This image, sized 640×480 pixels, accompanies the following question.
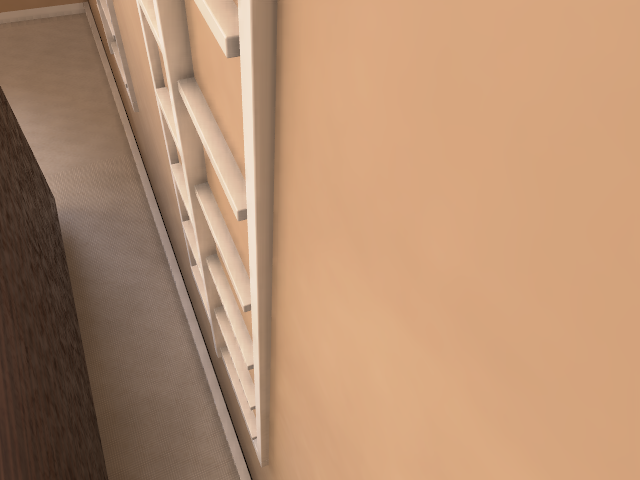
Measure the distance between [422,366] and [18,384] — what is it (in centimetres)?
131.5

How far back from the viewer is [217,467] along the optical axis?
215.2cm

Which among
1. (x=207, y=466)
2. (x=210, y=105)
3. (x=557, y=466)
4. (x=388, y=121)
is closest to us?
(x=557, y=466)

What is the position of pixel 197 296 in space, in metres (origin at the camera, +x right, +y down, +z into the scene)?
(-0.502, 0.231, 2.067)

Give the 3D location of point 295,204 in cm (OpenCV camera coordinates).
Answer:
(-2.2, -3.2, 45.1)

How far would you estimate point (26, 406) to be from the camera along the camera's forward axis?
1293 mm

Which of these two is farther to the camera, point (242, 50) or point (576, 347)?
point (242, 50)

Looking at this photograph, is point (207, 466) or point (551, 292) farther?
point (207, 466)

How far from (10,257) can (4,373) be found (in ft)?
1.615

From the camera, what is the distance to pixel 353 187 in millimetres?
324

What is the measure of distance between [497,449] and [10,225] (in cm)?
182.8

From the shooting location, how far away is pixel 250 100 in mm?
416

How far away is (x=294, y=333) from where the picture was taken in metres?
0.603

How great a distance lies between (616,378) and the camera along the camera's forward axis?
170 mm

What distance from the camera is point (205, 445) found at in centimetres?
220.3

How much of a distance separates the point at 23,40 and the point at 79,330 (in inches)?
108.25

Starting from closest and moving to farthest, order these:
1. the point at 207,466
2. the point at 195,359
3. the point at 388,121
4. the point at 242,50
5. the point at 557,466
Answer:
the point at 557,466, the point at 388,121, the point at 242,50, the point at 207,466, the point at 195,359

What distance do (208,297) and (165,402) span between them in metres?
1.343

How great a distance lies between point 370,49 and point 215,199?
655 mm

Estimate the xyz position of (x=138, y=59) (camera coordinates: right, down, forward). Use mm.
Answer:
(-534, -531, 1486)

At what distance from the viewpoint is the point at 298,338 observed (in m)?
0.591

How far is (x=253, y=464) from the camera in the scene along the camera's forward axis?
1838 millimetres

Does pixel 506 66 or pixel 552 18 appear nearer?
pixel 552 18
